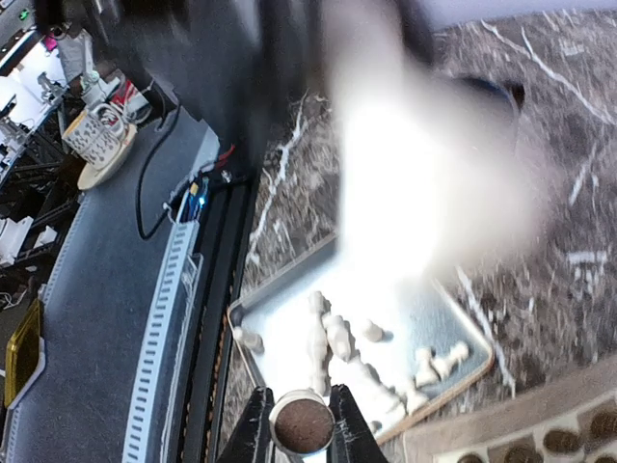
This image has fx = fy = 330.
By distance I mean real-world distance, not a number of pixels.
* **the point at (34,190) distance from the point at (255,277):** 3476 mm
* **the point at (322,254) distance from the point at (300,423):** 227 mm
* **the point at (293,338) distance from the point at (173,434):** 157 mm
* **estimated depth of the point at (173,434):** 261 mm
